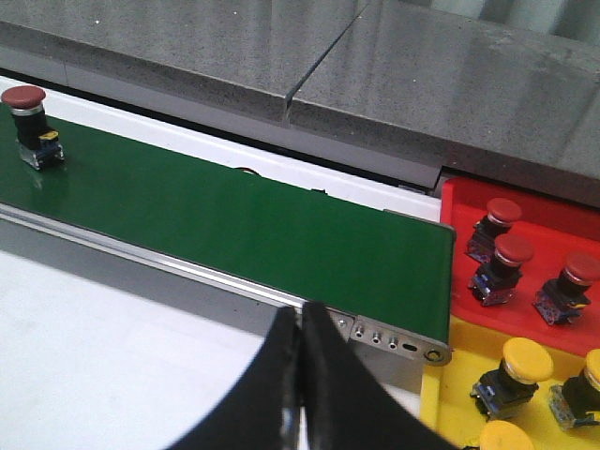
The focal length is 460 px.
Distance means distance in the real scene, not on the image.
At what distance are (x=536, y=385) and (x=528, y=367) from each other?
0.102ft

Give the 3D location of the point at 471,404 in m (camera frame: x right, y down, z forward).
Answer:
(0.152, 0.167, 0.408)

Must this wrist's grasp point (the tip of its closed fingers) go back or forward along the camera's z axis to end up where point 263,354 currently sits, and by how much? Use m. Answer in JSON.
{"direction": "back", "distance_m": 0.028}

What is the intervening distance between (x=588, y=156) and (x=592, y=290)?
17.6 cm

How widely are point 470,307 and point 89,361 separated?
0.375m

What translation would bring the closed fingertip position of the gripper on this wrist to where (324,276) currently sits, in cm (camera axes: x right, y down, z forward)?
(2.2, 2.3, 29.6)

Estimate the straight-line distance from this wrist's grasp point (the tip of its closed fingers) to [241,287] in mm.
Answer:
292

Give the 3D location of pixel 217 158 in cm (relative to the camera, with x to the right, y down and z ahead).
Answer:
(-11.4, -7.9, 65.8)

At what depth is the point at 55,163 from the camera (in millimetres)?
490

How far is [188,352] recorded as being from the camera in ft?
1.369

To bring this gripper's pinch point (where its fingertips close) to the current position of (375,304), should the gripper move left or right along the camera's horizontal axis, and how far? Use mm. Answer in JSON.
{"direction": "right", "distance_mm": 64}

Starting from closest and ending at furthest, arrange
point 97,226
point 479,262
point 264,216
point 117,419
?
point 117,419 < point 97,226 < point 264,216 < point 479,262

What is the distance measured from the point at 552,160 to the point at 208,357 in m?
0.469

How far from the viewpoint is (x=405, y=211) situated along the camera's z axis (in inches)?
24.26

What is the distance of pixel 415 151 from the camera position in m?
0.611

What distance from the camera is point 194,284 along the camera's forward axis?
478 mm

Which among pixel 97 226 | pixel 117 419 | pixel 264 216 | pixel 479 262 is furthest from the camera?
pixel 479 262

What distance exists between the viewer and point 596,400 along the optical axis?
14.65 inches

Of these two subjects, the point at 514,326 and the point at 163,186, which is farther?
the point at 163,186

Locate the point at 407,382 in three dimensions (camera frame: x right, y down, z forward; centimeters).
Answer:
(10.0, 15.2, 42.1)

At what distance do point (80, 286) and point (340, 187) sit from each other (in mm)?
346

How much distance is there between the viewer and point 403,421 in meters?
0.066

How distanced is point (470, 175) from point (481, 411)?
0.325 m

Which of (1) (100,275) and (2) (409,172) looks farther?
(2) (409,172)

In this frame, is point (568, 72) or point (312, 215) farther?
point (568, 72)

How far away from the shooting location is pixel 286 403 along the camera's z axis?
2.87 inches

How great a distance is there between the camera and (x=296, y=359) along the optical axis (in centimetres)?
8.9
